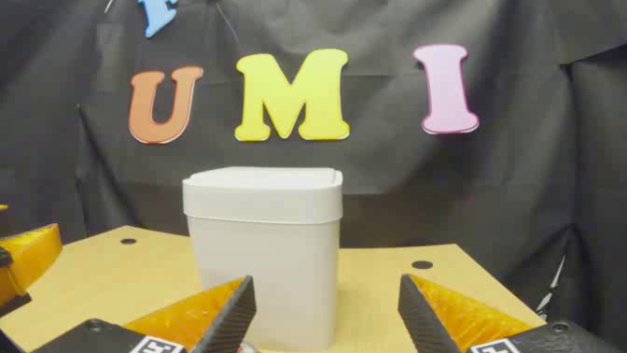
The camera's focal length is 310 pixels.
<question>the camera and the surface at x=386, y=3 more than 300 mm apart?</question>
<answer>Yep.</answer>
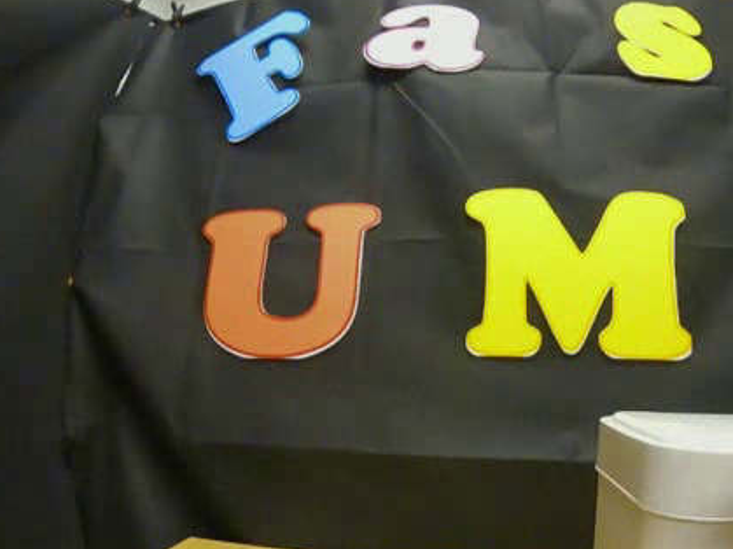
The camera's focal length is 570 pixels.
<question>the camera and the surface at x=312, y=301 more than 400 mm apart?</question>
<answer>Yep.</answer>
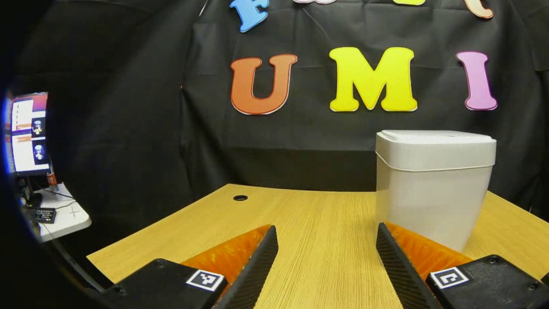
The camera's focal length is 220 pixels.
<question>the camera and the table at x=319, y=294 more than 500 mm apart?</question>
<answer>Nope.</answer>
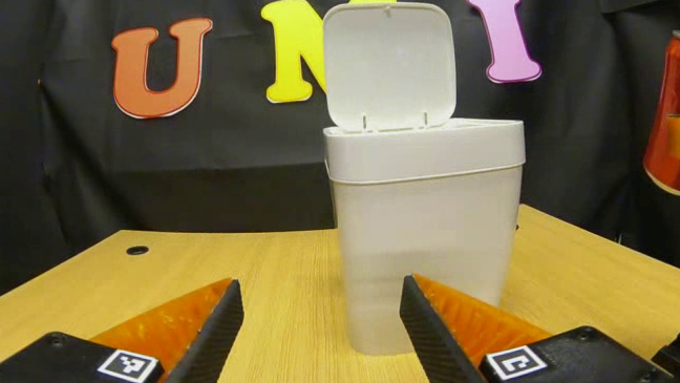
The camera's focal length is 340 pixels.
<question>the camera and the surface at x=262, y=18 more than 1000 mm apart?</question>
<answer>Nope.</answer>
